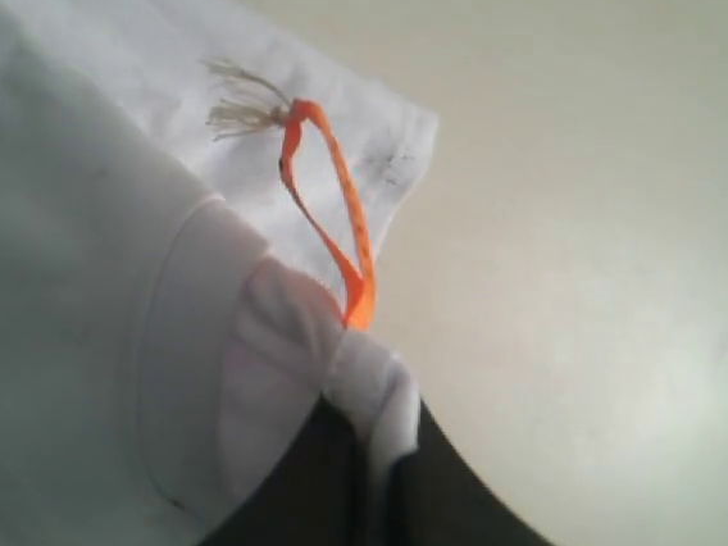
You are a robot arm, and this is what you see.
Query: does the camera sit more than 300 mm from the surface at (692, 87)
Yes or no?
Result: Yes.
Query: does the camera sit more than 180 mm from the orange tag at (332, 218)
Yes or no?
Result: Yes.
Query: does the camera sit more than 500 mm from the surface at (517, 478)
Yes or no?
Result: No.
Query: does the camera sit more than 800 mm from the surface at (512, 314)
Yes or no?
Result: No.
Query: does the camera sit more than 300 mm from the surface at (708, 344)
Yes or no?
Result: Yes.
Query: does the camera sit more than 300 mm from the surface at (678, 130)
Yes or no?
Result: Yes.
